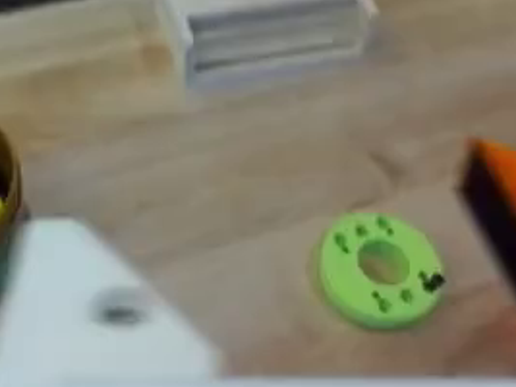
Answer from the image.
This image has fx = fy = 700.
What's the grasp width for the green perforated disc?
3.6 in
